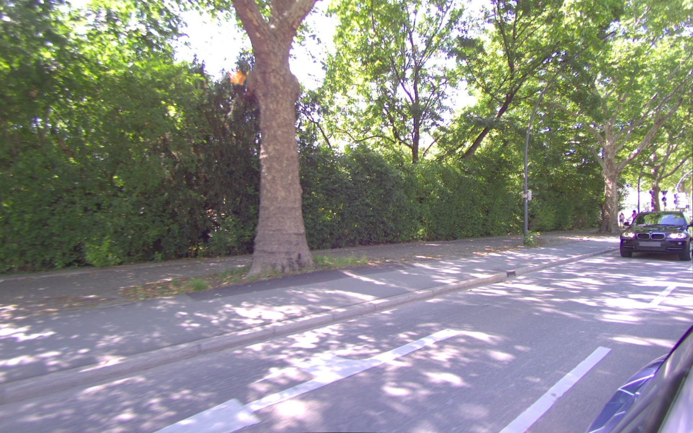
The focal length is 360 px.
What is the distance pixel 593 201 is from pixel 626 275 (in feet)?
103

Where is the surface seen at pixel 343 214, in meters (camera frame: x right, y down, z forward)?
(0.05, 0.07, 13.40)

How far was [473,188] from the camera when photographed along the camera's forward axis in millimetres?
19675

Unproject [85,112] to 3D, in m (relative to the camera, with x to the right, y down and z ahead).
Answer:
(-5.80, -2.18, 8.09)

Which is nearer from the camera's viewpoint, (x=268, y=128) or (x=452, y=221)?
(x=268, y=128)

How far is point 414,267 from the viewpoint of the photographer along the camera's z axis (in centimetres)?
890

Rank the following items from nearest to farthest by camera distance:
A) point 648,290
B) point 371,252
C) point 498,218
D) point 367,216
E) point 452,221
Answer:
point 648,290
point 371,252
point 367,216
point 452,221
point 498,218

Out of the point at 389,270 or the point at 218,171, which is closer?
the point at 389,270

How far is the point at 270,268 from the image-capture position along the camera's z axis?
7309 mm

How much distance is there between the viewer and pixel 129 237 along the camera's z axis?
33.3 feet

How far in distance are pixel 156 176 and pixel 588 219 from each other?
3671 centimetres

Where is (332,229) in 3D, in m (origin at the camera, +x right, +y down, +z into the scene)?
(-0.37, 0.63, 13.54)

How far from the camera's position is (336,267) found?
8088 millimetres

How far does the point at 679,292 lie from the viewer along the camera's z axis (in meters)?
6.93

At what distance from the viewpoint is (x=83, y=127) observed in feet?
25.7

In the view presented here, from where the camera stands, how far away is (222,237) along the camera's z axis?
34.5ft

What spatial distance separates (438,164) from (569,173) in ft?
54.8

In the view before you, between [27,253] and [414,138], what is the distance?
54.7 feet

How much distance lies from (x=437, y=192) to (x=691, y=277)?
31.5 ft

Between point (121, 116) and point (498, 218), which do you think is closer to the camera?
point (121, 116)

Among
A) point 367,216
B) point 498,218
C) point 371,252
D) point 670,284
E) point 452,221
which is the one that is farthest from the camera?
point 498,218

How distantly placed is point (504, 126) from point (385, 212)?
7.25m

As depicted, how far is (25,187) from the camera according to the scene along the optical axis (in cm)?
746
